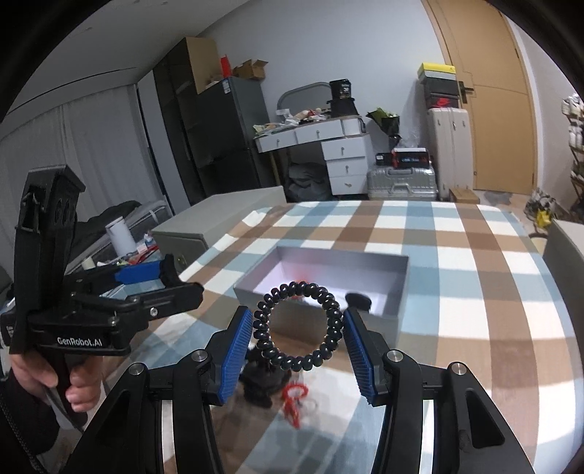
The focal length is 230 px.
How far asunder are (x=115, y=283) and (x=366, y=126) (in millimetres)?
2095

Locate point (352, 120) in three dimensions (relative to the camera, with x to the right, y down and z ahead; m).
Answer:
(0.407, -1.009, 1.454)

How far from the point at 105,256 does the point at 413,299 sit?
5.519ft

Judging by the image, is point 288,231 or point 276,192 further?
point 276,192

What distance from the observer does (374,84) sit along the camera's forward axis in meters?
1.507

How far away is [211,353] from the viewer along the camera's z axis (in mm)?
73

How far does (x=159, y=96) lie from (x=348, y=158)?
8.452ft

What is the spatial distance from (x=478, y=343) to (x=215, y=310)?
352 millimetres

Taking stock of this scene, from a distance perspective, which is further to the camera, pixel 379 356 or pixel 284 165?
pixel 284 165

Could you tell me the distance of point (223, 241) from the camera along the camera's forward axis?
547 millimetres

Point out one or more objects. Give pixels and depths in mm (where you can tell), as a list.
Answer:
- box (396,292): 255 mm
- black spiral hair tie (329,303)

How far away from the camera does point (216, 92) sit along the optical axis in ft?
5.382

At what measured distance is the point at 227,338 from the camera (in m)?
0.084

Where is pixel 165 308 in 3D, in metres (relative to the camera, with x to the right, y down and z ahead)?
(-0.082, 0.034, 0.117)

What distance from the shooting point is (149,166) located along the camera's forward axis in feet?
8.628

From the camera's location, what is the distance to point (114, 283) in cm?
16.0

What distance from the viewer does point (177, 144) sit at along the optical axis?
2.292 metres

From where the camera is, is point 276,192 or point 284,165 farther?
point 284,165
